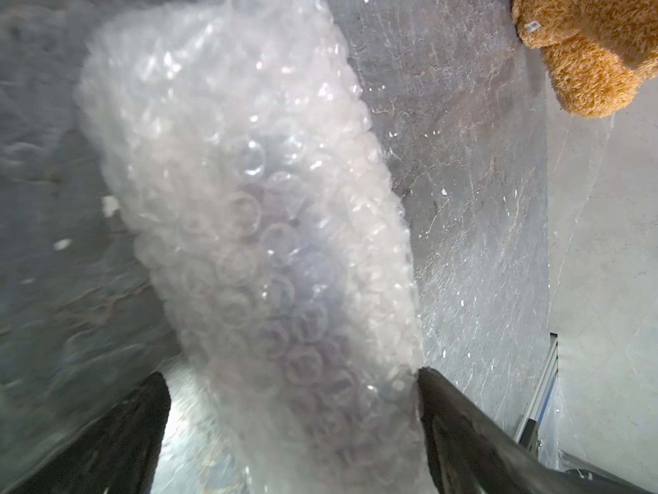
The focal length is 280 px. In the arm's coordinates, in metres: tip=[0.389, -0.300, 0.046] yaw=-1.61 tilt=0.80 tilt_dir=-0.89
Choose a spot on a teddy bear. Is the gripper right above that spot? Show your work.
Teddy bear: pixel (607, 43)
Spot straight below the gripper: (249, 364)
Gap right in the image ≈ 0.362 m
Gap up in the image ≈ 0.238 m
Image right, in the arm's axes = (cos(yaw), sin(yaw)) = (cos(-1.61), sin(-1.61)) = (-0.039, -0.999)
Image up, in the arm's axes = (-sin(yaw), cos(yaw)) = (0.999, -0.039)
Move = gap right · image right + gap up · image up = 0.362 · (-0.039, -0.999) + 0.238 · (0.999, -0.039) = (0.224, -0.371) m
Goal = tip + move = (0.389, -0.300) + (0.224, -0.371) = (0.613, -0.671) m
Length of the move = √(0.224² + (-0.371)²) = 0.433 m
Lined up (within 0.02 m)? 0.433 ≥ 0.02, so no
